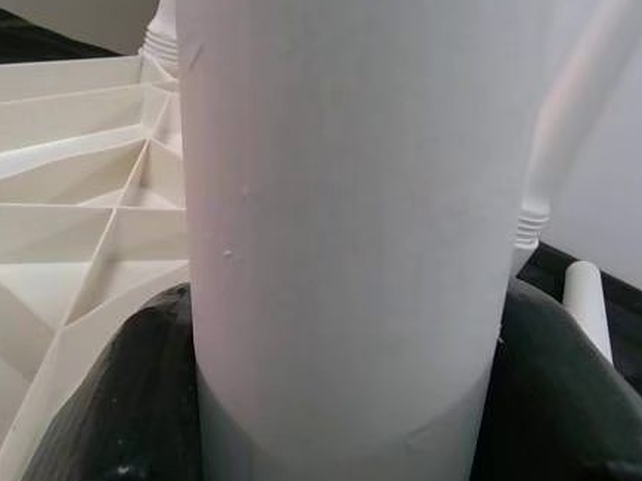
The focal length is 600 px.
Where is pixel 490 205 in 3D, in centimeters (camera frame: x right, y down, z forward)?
(1.6, -0.3, 5.9)

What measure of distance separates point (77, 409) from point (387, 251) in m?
0.04

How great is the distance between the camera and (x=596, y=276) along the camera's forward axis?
501 millimetres

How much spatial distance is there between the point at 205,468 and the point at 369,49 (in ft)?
0.17

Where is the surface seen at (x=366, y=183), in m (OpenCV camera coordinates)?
(0.004, -0.005, 0.054)

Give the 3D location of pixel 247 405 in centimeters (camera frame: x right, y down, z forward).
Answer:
(-0.8, 1.7, 6.3)

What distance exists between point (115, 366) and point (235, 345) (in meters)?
0.01

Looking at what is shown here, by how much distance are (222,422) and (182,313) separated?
14mm

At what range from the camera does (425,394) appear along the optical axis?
0.06m

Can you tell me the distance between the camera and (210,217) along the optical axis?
0.195ft

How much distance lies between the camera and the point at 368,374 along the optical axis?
0.06 metres

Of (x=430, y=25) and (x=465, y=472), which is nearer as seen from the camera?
(x=430, y=25)

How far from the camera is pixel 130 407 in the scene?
0.06m

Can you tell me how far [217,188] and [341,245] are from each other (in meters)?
0.01

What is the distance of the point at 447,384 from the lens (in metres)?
0.06

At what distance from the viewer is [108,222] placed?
28.4cm

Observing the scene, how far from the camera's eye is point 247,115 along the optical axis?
54mm

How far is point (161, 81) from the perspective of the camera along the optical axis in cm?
45.3
